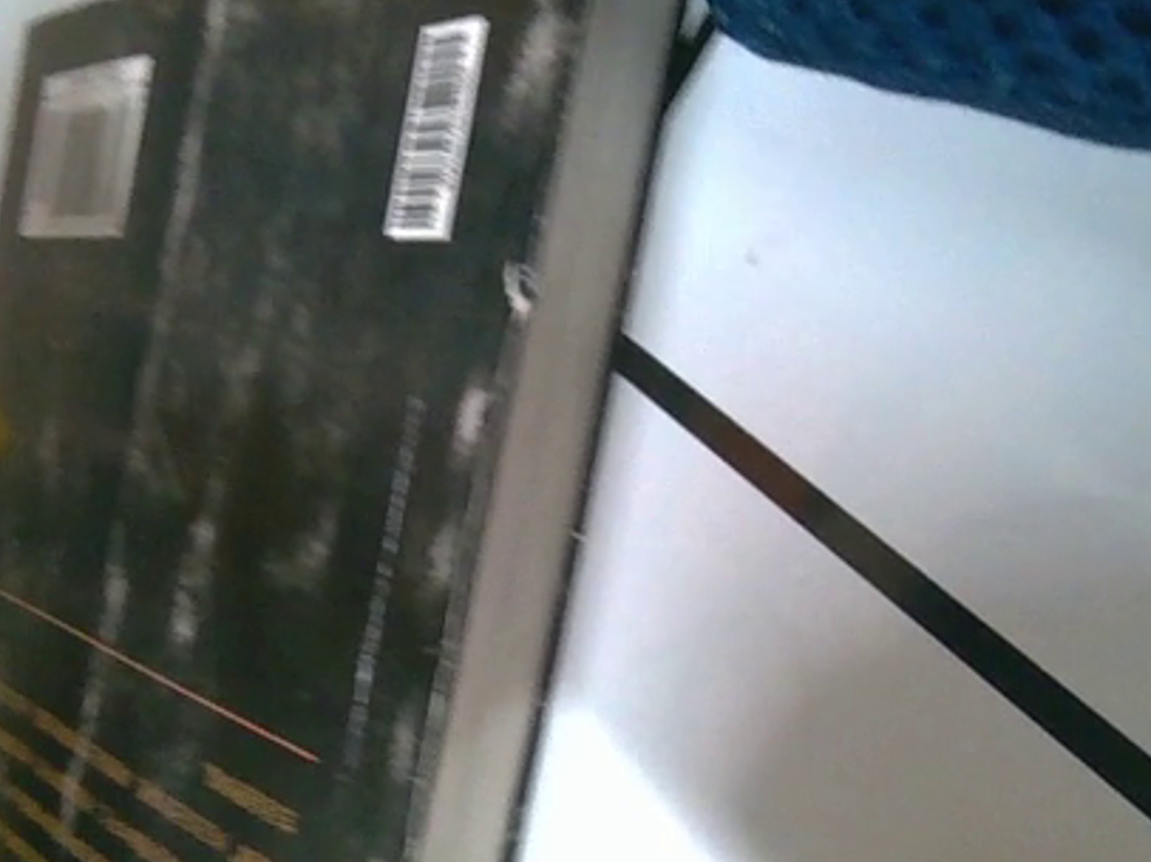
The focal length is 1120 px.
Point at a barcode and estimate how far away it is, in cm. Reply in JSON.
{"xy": [449, 55], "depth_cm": 13.2}
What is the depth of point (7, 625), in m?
0.20
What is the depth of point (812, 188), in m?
0.12
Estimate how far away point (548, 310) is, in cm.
12.3
